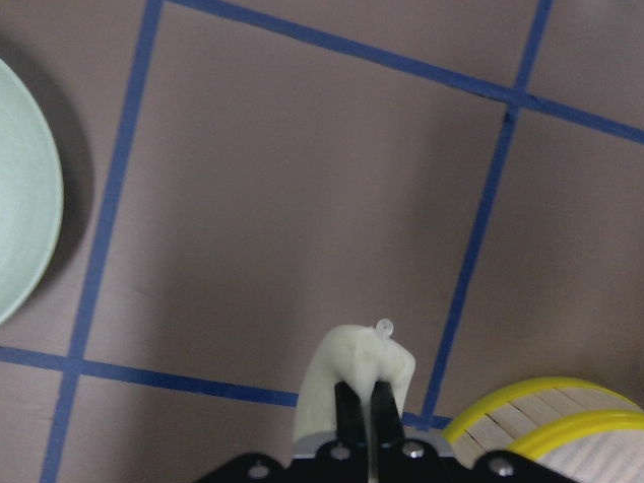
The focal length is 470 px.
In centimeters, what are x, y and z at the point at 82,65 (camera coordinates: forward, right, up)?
(28.3, -14.3, 10.6)

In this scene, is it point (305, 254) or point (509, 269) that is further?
point (509, 269)

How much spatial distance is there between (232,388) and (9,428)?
5.53 inches

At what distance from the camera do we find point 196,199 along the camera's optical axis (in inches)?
11.85

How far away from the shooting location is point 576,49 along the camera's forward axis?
327mm

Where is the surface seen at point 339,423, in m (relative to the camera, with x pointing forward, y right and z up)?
(0.131, 0.005, -0.051)

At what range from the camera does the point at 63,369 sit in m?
0.299

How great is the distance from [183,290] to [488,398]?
23.0 cm

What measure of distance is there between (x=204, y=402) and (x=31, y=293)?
0.420ft

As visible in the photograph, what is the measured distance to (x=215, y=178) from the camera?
0.301 meters

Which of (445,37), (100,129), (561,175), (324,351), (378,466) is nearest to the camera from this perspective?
(378,466)

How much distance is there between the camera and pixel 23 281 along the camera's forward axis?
10.72 inches

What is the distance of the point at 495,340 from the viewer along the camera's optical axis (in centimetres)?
34.1

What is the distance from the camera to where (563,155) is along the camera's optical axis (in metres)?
0.334

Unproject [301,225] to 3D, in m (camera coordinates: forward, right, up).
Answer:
(0.312, -0.014, 0.010)

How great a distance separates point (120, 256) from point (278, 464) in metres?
0.226

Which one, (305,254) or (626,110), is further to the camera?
(626,110)

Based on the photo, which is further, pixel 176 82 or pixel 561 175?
pixel 561 175

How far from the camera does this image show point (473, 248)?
332 mm

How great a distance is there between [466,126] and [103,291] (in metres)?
0.263

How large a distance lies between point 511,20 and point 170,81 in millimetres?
231

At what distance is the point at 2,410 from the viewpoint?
0.297m

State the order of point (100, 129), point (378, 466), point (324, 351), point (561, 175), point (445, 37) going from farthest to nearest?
point (561, 175)
point (445, 37)
point (100, 129)
point (324, 351)
point (378, 466)
